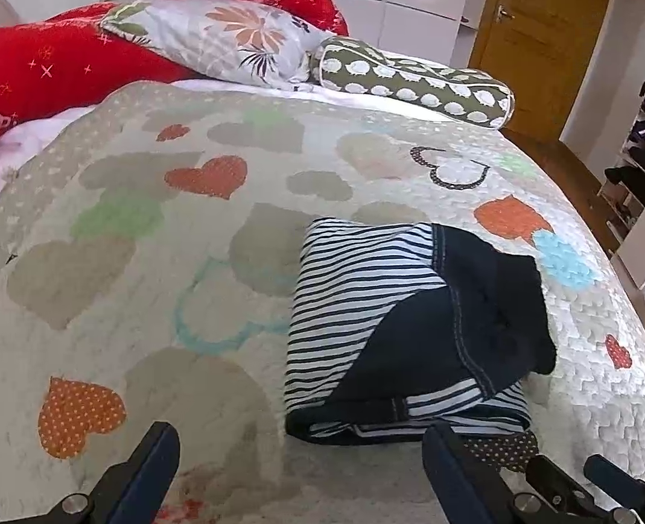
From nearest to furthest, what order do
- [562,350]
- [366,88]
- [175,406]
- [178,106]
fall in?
[175,406], [562,350], [178,106], [366,88]

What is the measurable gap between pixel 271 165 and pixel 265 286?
188 millimetres

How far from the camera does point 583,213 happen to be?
178.6 cm

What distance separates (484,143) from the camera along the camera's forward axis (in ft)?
1.931

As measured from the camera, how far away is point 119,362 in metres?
0.203

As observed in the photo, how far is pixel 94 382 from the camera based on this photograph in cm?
18.8

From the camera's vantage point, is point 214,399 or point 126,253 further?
point 126,253

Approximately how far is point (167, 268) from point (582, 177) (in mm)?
2903

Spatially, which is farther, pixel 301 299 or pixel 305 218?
pixel 305 218

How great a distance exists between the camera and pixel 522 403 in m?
0.198

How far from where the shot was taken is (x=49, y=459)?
5.65 inches

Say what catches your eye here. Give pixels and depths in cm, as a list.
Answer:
- quilt (123,296): 24.4 cm

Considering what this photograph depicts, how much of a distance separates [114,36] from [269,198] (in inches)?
20.85

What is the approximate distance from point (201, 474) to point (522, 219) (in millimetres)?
419

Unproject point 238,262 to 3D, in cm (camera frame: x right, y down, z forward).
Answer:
(-6.6, -0.1, 28.6)

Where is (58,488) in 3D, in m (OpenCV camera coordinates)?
(-0.144, 0.115, 0.134)

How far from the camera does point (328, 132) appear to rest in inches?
19.20

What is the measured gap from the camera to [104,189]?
34.7 cm
